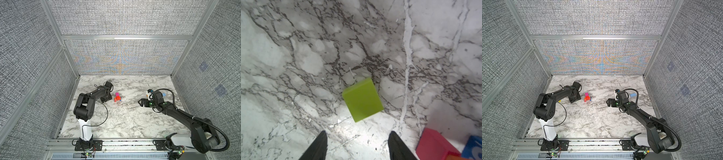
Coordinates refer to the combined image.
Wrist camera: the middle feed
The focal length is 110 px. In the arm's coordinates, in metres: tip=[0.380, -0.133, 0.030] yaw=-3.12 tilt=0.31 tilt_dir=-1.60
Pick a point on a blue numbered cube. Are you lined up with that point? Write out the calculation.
Blue numbered cube: at (480, 150)
Spot straight below the gripper: (355, 120)
Gap right in the image ≈ 0.125 m
Gap up in the image ≈ -0.025 m
Image right, in the arm's axes = (cos(yaw), sin(yaw)) = (cos(-3.12), sin(-3.12)) = (-1.000, -0.022)
Image up, in the arm's axes = (-sin(yaw), cos(yaw)) = (0.022, -1.000)
Move = gap right × image right + gap up × image up = 0.125 × (-1.000, -0.022) + (-0.025) × (0.022, -1.000) = (-0.126, 0.022) m
New position = tip + move = (0.380, -0.133) + (-0.126, 0.022) = (0.254, -0.111) m
Distance to move = √((-0.126)² + 0.022²) = 0.128 m
Lined up (within 0.02 m)? 0.128 ≥ 0.02, so no
